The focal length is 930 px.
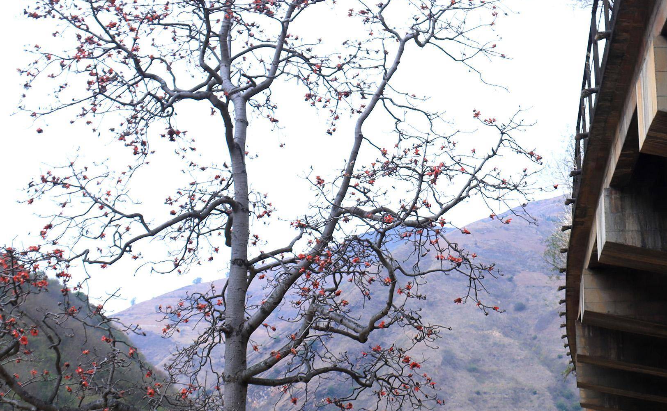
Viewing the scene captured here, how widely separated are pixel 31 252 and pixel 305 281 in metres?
2.83

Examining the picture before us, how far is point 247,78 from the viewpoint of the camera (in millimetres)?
11215

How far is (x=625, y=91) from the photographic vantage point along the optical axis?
1158cm

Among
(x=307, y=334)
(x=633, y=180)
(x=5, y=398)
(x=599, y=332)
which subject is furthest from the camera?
(x=599, y=332)

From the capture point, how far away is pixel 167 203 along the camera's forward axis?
1022 cm

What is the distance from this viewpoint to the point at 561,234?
36683 millimetres

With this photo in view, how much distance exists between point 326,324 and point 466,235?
1.78 meters

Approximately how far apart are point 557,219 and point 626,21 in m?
10.7

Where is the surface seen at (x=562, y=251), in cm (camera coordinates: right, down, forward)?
(485, 97, 1931)

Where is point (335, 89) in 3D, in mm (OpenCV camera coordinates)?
(37, -1378, 11150)

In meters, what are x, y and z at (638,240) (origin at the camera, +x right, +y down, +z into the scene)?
(4.85, 0.56, 14.39)

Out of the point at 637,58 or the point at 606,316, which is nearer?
the point at 637,58

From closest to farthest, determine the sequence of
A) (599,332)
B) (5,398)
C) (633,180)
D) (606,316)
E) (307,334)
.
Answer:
(5,398) < (307,334) < (633,180) < (606,316) < (599,332)

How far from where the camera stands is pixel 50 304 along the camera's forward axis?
141 feet

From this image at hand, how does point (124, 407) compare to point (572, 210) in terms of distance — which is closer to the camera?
point (124, 407)

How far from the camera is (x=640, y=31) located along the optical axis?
10188mm

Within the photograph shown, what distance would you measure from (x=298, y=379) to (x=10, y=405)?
304 centimetres

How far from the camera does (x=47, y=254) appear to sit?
836cm

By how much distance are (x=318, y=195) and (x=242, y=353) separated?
74.4 inches

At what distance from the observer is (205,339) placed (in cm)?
1008

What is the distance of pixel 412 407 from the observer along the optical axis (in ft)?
30.6

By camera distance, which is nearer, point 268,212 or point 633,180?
point 268,212

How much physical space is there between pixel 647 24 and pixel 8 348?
282 inches
